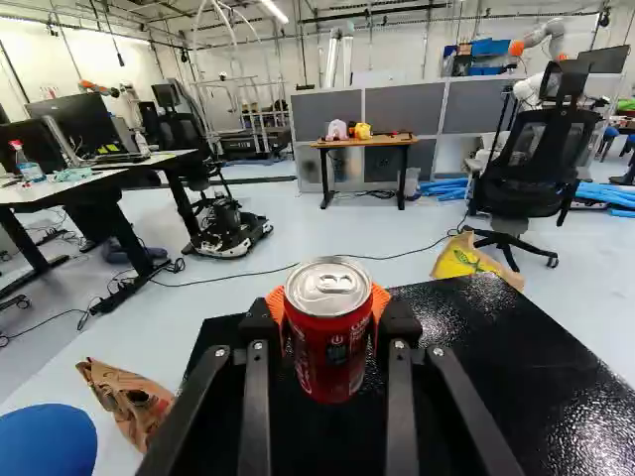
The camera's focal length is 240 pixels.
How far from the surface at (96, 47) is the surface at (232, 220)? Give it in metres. 7.15 meters
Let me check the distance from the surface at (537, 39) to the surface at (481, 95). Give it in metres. 1.01 meters
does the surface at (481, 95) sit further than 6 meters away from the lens no
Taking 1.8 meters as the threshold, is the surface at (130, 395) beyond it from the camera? no
